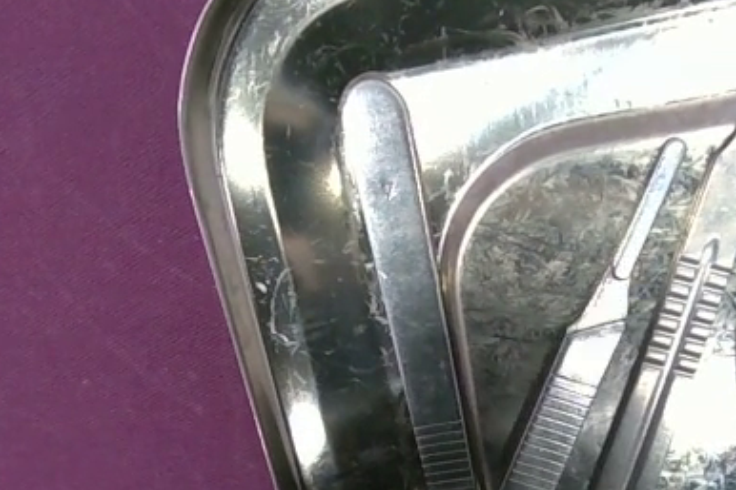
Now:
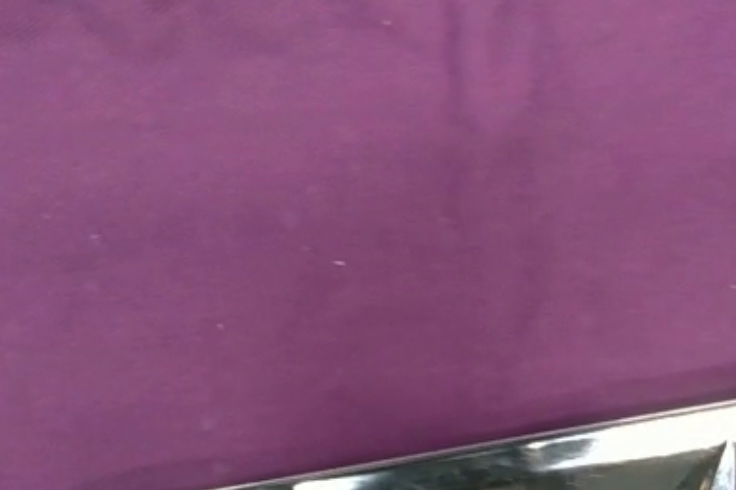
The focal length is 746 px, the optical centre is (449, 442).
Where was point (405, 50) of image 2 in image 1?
out of view
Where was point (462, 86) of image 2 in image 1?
out of view
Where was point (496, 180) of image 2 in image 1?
out of view
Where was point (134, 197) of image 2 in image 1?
out of view
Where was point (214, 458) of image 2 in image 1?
out of view
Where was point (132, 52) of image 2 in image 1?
out of view
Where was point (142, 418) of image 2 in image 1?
out of view
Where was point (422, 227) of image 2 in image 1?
out of view
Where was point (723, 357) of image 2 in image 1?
out of view
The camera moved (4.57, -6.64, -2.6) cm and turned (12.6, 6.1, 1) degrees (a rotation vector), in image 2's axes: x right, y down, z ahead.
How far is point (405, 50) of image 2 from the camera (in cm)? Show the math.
Same point in image 1: out of view, so can't triangulate
Depth ≈ 13.5 cm
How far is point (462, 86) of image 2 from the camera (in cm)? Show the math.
Same point in image 1: out of view, so can't triangulate
Depth ≈ 13.6 cm
